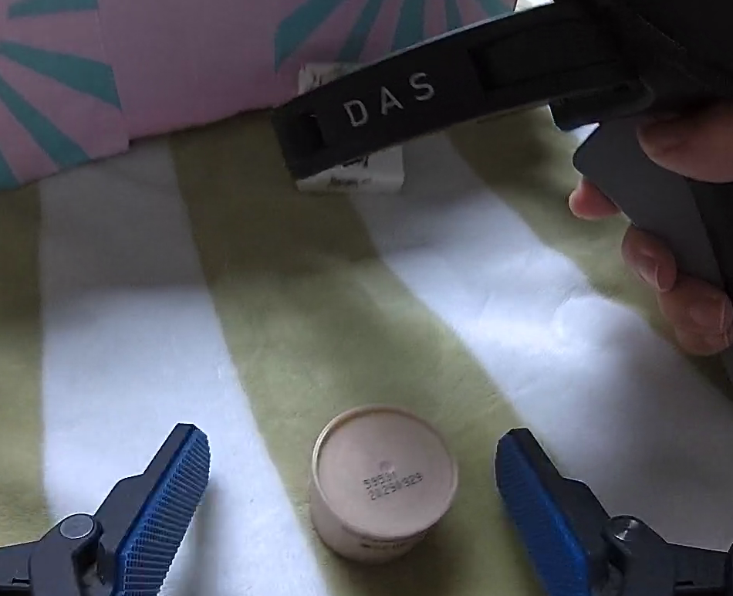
**Find the distance between the surface at [633, 110] and the surface at [223, 469]. A rough figure will do.**
Roughly 0.14 metres in a straight line.

**what depth is the surface at [423, 554] at
A rough figure will do.**
The surface at [423, 554] sits about 0.11 metres away.

**From the camera, how far is the surface at [223, 469]? A rough figure will do.**
0.12 metres or so.

**Now find how far the surface at [307, 355] is from the surface at [633, 199]. A rough figure will do.**
Straight line: 0.11 metres.

**Which is nearest the camera out of the surface at [307, 355] and the surface at [410, 231]?**
the surface at [307, 355]

**The surface at [633, 199] or the surface at [633, 110]: which one is farther away from the camera?**
The surface at [633, 199].

